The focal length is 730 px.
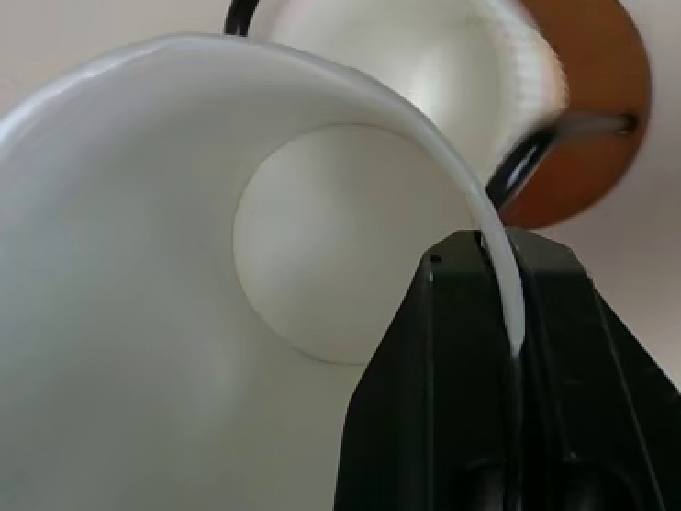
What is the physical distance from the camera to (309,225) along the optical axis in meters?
0.15

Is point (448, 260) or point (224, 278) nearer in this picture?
point (448, 260)

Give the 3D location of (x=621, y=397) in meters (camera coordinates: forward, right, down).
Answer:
(0.062, 0.025, 0.013)

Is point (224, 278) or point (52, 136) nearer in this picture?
point (52, 136)

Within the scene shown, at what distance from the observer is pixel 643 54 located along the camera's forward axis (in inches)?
9.75

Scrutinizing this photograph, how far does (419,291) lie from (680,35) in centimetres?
22.5

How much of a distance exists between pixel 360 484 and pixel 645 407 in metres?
0.03

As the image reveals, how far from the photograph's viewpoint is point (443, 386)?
0.06 m

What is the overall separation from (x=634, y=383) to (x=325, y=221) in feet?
0.30

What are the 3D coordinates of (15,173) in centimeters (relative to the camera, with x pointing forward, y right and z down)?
(7.9, -3.4, -0.9)

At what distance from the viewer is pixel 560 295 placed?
0.231ft

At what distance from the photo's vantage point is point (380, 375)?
0.07 meters

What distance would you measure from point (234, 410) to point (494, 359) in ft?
0.25

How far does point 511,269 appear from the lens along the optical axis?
7.3 cm

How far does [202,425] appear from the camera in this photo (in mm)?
126

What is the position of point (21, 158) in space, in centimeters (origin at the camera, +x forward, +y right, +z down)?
(7.8, -3.3, -1.0)

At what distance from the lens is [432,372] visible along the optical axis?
0.213 feet

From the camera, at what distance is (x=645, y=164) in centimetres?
26.5

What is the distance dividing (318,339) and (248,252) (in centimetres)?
2.3

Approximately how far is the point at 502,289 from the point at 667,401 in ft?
0.06
